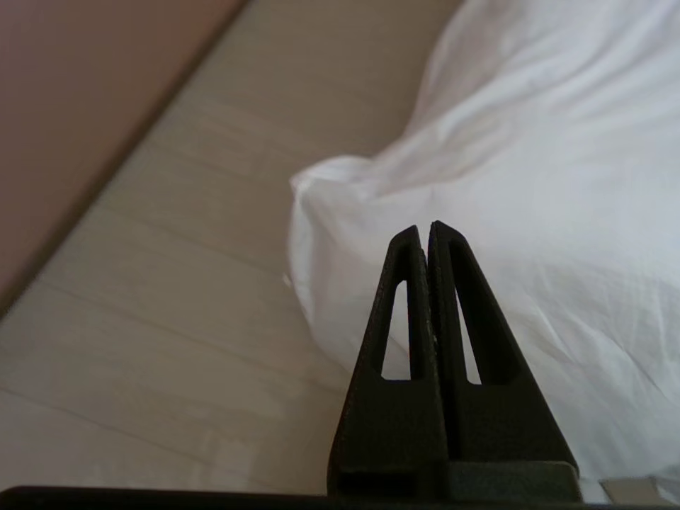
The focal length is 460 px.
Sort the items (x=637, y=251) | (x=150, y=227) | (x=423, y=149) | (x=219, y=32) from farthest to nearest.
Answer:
(x=219, y=32)
(x=150, y=227)
(x=423, y=149)
(x=637, y=251)

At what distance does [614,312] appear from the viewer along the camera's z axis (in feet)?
1.621

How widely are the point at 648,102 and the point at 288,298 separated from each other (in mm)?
734

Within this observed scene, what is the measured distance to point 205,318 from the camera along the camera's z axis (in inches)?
38.08

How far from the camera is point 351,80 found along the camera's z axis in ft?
4.350

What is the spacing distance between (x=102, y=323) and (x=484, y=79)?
823 mm

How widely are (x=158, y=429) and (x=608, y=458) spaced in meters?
0.766

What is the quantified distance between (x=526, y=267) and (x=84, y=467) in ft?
2.750

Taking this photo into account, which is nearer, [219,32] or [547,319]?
[547,319]

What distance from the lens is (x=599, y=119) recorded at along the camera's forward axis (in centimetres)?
52.1

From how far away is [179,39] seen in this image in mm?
1141

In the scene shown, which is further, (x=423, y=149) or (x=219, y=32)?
(x=219, y=32)

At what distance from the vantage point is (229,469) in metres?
0.876

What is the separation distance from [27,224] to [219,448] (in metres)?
0.541

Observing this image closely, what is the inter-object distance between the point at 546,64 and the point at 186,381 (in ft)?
2.678

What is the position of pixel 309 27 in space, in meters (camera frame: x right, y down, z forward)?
(-0.087, -0.678, 1.395)

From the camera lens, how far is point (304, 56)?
4.392 feet

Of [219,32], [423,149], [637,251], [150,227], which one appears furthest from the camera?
[219,32]

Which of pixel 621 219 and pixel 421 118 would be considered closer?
pixel 621 219

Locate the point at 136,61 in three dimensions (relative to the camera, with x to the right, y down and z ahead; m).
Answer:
(-0.426, -0.408, 1.022)

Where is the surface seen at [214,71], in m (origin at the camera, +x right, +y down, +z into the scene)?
(-0.326, -0.487, 1.264)

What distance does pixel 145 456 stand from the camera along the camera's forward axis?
2.870 feet

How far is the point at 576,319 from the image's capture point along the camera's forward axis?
51.3cm
